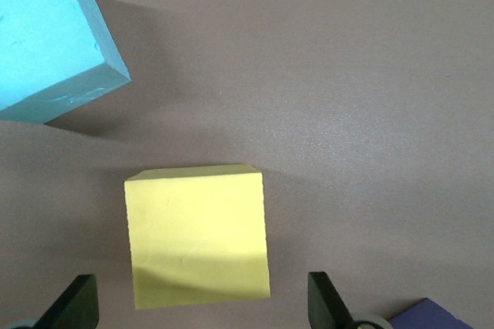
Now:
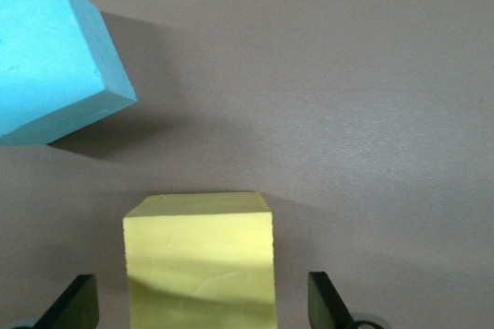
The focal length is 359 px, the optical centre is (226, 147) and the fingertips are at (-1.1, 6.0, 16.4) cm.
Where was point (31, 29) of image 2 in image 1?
[33, 6]
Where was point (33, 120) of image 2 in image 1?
[37, 92]
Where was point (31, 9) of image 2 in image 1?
out of view
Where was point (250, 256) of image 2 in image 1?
[242, 214]
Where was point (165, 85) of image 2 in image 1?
[157, 65]
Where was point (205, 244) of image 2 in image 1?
[200, 203]
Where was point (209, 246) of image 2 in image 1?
[205, 205]
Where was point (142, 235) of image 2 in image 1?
[142, 196]
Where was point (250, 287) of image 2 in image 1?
[242, 244]
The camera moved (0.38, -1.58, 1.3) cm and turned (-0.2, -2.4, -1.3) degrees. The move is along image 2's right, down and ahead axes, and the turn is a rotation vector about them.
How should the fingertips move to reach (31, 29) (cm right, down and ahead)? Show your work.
Match in image 1: (33, 6)
Lens distortion: small
Corrected for the turn = (33, 6) rotated by (0.2, 2.4, 1.3) degrees = (55, 3)
Disparity in y = 3 - 29 = -26 px
Pixels from centre = 3 - 147 = -144 px
Depth = (focal length * move down - pixels from centre * move ahead) / disparity = (359 * (-1.58) - (-144) * 1.3) / (-26) = (-567.22 - (-187.2)) / (-26) = -380.02 / (-26) = 14.6 cm
Right of the camera = (x - centre x) * depth / focal length = (31 - 226) * 14.6 / 359 = -7.9 cm
Down from the camera = (y - centre y) * depth / focal length = (29 - 147) * 14.6 / 359 = -4.8 cm
Offset = (right, down, depth) - fingertips = (-7.9, -4.8, 14.6) - (-1.1, 6.0, 16.4) = (-6.8, -10.8, -1.8) cm
Would the fingertips close on that exact spot? no
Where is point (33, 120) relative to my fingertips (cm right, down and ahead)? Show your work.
Match in image 1: (37, 92)
Lens distortion: small
Corrected for the turn = (37, 92) rotated by (0.2, 2.4, 1.3) degrees = (57, 88)
Disparity in y = 88 - 120 = -32 px
Pixels from centre = 88 - 147 = -59 px
Depth = (focal length * move down - pixels from centre * move ahead) / disparity = (359 * (-1.58) - (-59) * 1.3) / (-32) = (-567.22 - (-76.7)) / (-32) = -490.52 / (-32) = 15.3 cm
Right of the camera = (x - centre x) * depth / focal length = (33 - 226) * 15.3 / 359 = -8.2 cm
Down from the camera = (y - centre y) * depth / focal length = (120 - 147) * 15.3 / 359 = -1.2 cm
Offset = (right, down, depth) - fingertips = (-8.2, -1.2, 15.3) - (-1.1, 6.0, 16.4) = (-7.1, -7.2, -1.1) cm
Would the fingertips close on that exact spot? no
